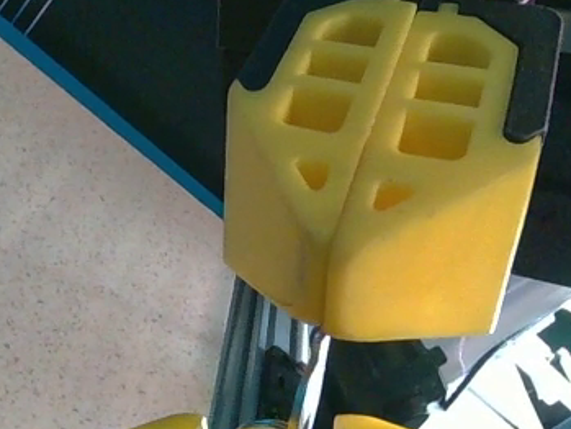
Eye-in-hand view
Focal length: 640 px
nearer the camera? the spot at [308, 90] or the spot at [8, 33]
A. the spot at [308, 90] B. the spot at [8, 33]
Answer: A
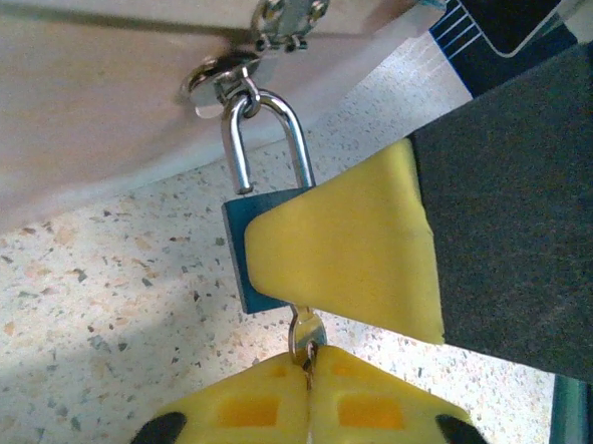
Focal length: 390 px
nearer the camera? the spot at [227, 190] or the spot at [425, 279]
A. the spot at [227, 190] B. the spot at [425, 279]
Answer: B
